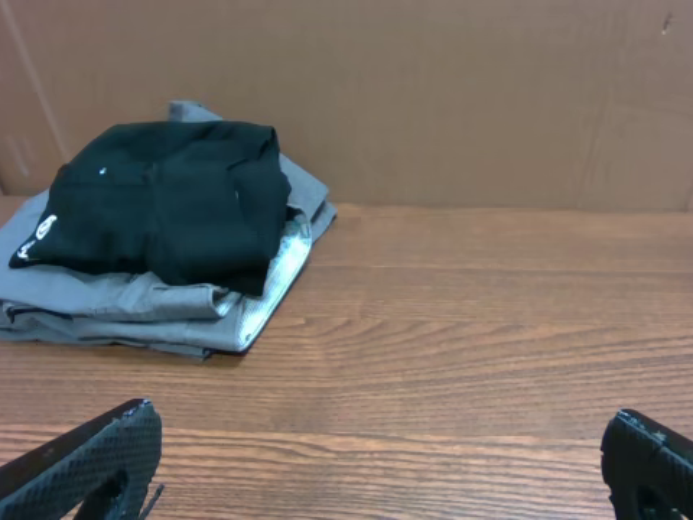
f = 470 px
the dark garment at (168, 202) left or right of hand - left
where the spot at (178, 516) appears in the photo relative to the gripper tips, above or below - below
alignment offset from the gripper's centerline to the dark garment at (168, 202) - left 17.5 centimeters; down 5.1 centimeters
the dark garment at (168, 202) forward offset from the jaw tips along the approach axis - 28.7 centimeters
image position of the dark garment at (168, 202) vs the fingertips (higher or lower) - higher
